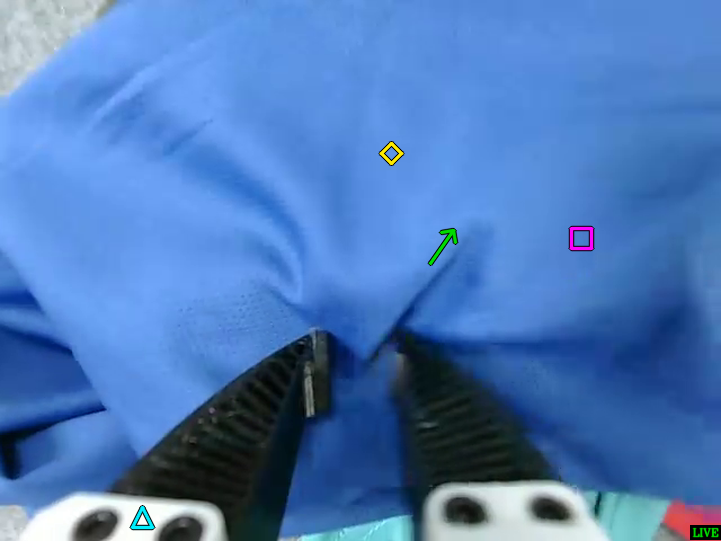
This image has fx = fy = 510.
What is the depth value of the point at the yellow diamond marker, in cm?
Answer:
About 12.9 centimeters.
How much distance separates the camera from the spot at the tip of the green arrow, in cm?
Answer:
About 12.4 centimeters.
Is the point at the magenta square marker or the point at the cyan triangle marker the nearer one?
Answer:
The point at the cyan triangle marker.
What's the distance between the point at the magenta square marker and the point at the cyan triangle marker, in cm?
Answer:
About 10.5 centimeters.
